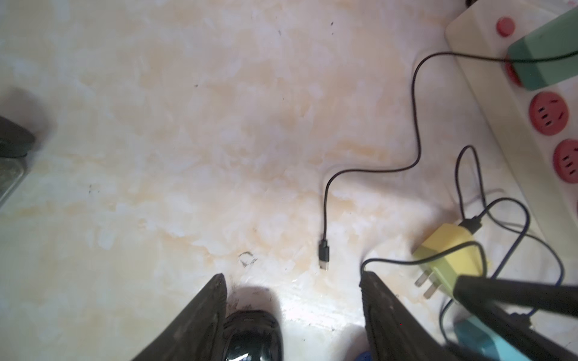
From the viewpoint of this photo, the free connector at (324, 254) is 179 mm away.
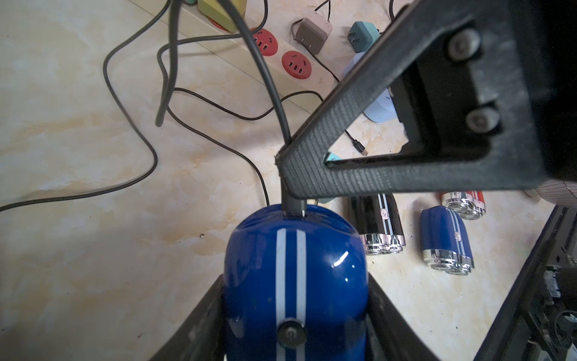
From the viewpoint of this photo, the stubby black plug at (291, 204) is 74 mm away.
